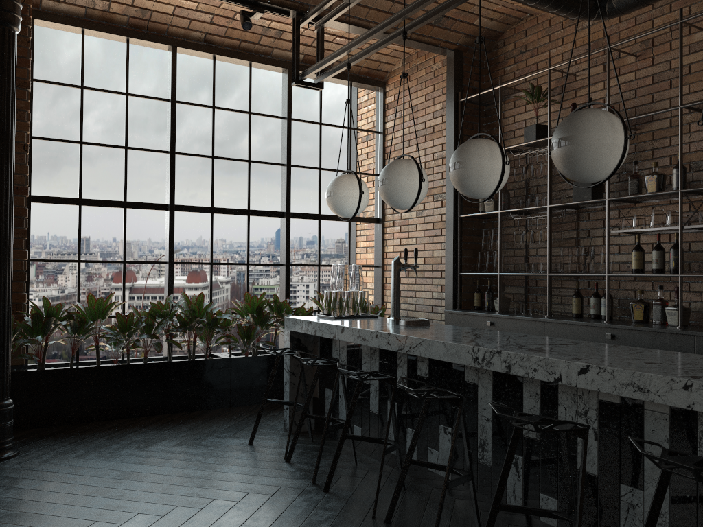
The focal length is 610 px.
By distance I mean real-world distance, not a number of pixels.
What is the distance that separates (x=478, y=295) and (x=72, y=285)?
3791mm

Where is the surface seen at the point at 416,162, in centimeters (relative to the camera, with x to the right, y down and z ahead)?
(42, -65, 394)

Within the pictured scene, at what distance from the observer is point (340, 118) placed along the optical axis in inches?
272

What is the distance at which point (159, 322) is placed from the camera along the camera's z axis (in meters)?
5.30

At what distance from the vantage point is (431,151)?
6.37m

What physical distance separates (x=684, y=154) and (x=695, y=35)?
2.79 ft

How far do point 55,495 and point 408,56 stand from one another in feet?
17.9

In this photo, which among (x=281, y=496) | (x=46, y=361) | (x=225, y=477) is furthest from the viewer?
(x=46, y=361)

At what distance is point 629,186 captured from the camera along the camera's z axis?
15.0 feet

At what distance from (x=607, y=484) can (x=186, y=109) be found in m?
5.03

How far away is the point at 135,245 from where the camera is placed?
18.9ft

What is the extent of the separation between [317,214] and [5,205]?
10.8 ft

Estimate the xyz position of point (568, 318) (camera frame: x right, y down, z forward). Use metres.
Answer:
(1.75, 0.45, 4.91)

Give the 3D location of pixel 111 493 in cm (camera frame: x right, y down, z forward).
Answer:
(-135, 129, 342)

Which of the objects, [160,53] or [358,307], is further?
[160,53]

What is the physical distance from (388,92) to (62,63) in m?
3.44

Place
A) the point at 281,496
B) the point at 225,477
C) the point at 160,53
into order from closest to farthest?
1. the point at 281,496
2. the point at 225,477
3. the point at 160,53

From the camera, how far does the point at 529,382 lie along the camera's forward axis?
2911 mm

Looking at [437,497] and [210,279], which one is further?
[210,279]

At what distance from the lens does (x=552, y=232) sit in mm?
5084

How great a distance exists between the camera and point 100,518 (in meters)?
3.06

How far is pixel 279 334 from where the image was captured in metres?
6.51

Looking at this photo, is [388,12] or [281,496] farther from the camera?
[388,12]
